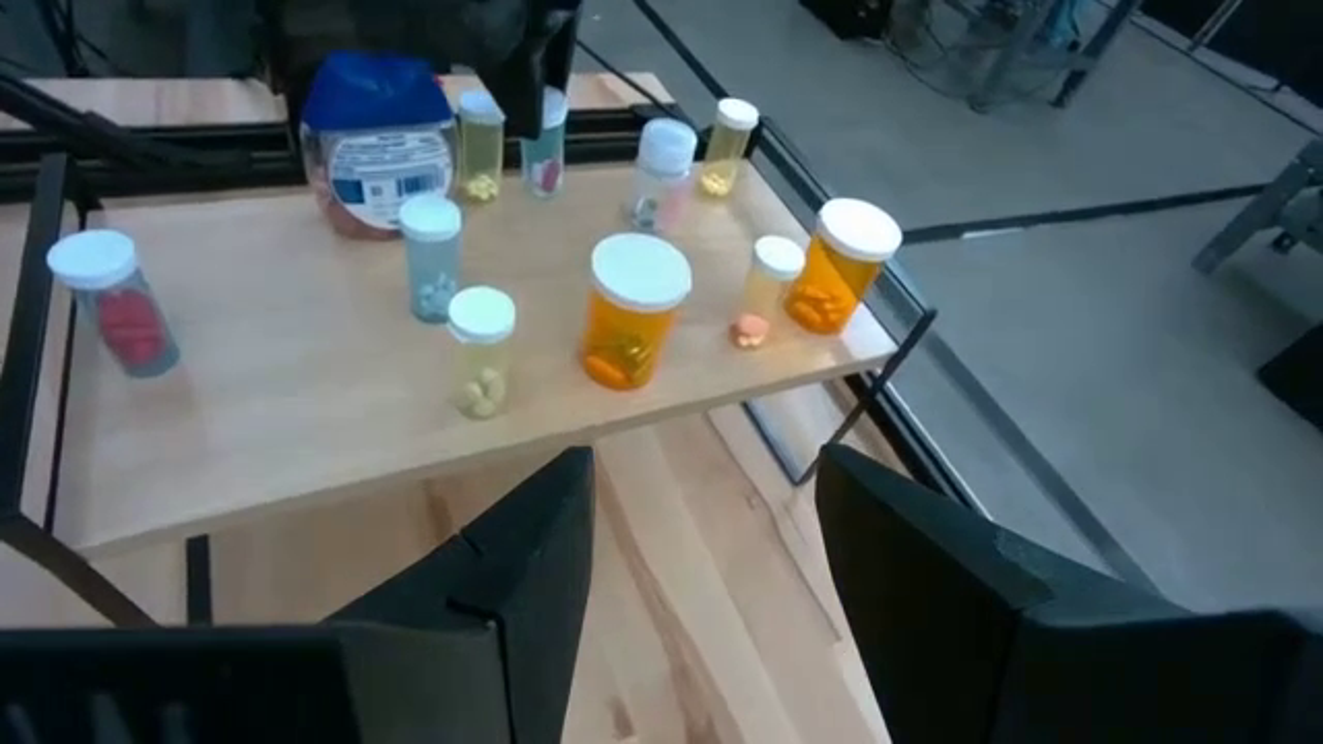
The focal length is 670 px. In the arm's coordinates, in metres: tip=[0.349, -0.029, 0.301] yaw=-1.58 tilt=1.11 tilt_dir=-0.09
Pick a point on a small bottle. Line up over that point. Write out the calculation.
Small bottle: at (480, 306)
Where the gripper would land: (607, 741)
Gap right in the image ≈ -0.066 m
Gap up in the image ≈ 0.137 m
Image right, in the arm's axes = (cos(yaw), sin(yaw)) = (cos(-1.58), sin(-1.58)) = (-0.009, -1.000)
Image up, in the arm's axes = (-sin(yaw), cos(yaw)) = (1.000, -0.009)
Move = gap right × image right + gap up × image up = -0.066 × (-0.009, -1.000) + 0.137 × (1.000, -0.009) = (0.138, 0.065) m
Goal = tip + move = (0.349, -0.029) + (0.138, 0.065) = (0.487, 0.036) m
Distance to move = √(0.138² + 0.065²) = 0.153 m
Already lined up (within 0.02 m)? 0.153 ≥ 0.02, so no
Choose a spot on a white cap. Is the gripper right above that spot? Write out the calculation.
White cap: at (641, 265)
Where the gripper would land: (607, 741)
Gap right in the image ≈ -0.003 m
Gap up in the image ≈ 0.172 m
Image right, in the arm's axes = (cos(yaw), sin(yaw)) = (cos(-1.58), sin(-1.58)) = (-0.009, -1.000)
Image up, in the arm's axes = (-sin(yaw), cos(yaw)) = (1.000, -0.009)
Move = gap right × image right + gap up × image up = -0.003 × (-0.009, -1.000) + 0.172 × (1.000, -0.009) = (0.172, 0.001) m
Goal = tip + move = (0.349, -0.029) + (0.172, 0.001) = (0.521, -0.028) m
Distance to move = √(0.172² + 0.001²) = 0.172 m
Lined up (within 0.02 m)? 0.172 ≥ 0.02, so no
